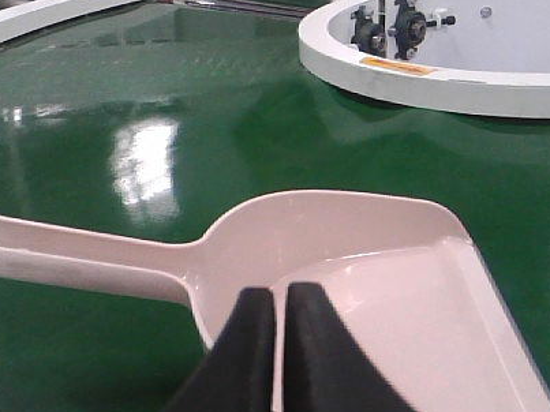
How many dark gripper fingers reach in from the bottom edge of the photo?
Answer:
There are two dark gripper fingers.
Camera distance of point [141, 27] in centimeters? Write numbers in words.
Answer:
one hundred fourteen centimetres
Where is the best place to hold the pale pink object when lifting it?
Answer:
By its narrow handle
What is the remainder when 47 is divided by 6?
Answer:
The remainder is 5.
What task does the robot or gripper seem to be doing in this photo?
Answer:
Reaching for a dustpan
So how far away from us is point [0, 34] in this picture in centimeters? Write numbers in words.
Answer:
one hundred five centimetres
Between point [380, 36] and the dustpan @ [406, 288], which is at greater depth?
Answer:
point [380, 36]
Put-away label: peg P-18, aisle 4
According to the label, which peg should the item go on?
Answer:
Peg P-18
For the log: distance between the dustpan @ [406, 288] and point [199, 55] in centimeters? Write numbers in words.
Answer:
sixty-three centimetres
